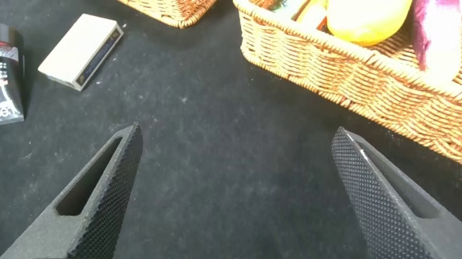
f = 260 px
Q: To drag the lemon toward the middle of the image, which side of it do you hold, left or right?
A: left
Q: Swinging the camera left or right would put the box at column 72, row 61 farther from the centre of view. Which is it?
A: right
